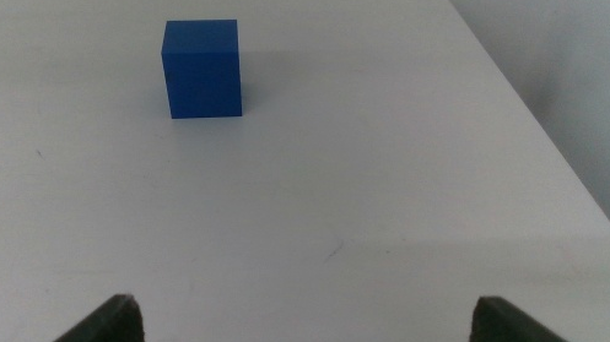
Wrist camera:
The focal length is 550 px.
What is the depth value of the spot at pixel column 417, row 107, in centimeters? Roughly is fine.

Somewhere near 41 centimeters.

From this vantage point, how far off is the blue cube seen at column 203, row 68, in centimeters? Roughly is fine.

Somewhere near 37 centimeters.

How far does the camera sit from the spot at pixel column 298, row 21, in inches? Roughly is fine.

21 inches from the camera.

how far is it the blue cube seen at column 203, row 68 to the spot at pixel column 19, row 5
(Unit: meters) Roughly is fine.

It's about 0.30 meters.

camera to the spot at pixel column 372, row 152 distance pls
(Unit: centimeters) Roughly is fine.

Close to 37 centimeters.

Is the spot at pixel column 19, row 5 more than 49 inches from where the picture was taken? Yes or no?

no

